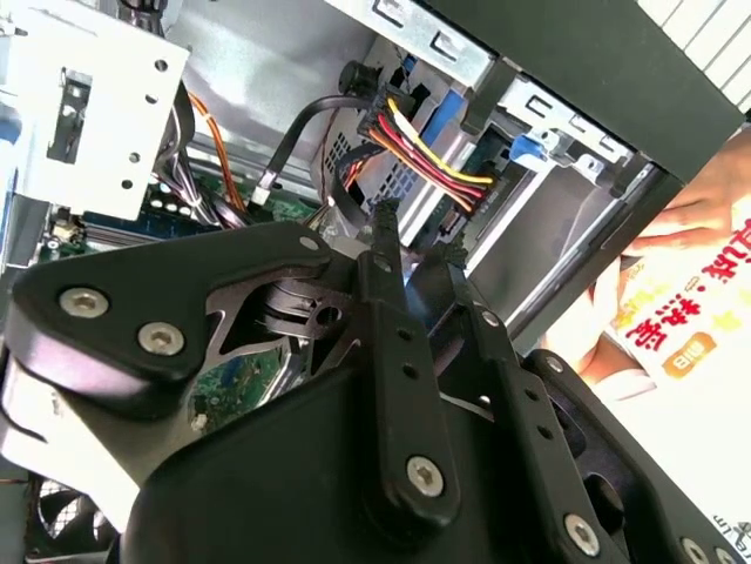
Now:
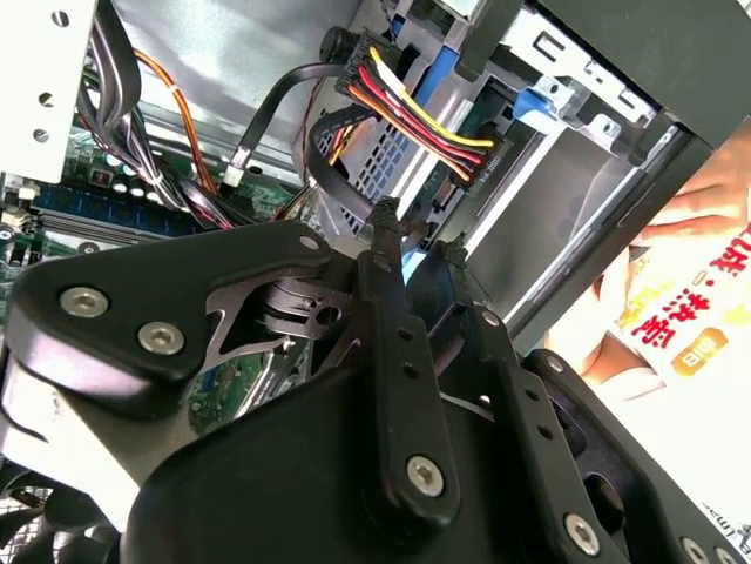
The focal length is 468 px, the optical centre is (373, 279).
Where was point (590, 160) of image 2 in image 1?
[578, 189]
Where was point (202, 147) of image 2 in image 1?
[230, 166]
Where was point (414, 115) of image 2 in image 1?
[424, 156]
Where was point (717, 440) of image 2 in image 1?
[706, 438]
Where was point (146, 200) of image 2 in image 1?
[178, 214]
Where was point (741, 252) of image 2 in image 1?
[731, 259]
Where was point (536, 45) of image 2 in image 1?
[528, 105]
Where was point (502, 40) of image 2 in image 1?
[500, 102]
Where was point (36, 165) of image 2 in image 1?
[121, 205]
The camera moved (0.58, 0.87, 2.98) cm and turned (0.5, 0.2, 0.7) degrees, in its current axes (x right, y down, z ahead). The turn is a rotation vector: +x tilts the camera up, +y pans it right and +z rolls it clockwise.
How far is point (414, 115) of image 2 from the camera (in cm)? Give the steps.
Match in image 1: (424, 156)
Lens distortion: small
With the camera's turn undone = (424, 156) rotated by (-0.5, -0.2, -0.7) degrees = (421, 160)
Shift in y = 160 - 115 = 45 px
Pixels from centre = 160 - 279 = -119 px
Depth = (focal length × move down - pixels from centre × move ahead) / shift = (468 × 0.87 - (-119) × 2.98) / 45 = (407.16 - (-354.62)) / 45 = 761.78 / 45 = 16.9 cm
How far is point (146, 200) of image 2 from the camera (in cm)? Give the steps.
Match in image 1: (178, 214)
Lens distortion: small
With the camera's turn undone = (178, 214) rotated by (-0.5, -0.2, -0.7) degrees = (176, 220)
Shift in x = 176 - 146 = 30 px
Pixels from centre = 176 - 373 = -197 px
Depth = (focal length × move right - pixels from centre × move ahead) / shift = (468 × 0.58 - (-197) × 2.98) / 30 = (271.44 - (-587.06)) / 30 = 858.5 / 30 = 28.6 cm
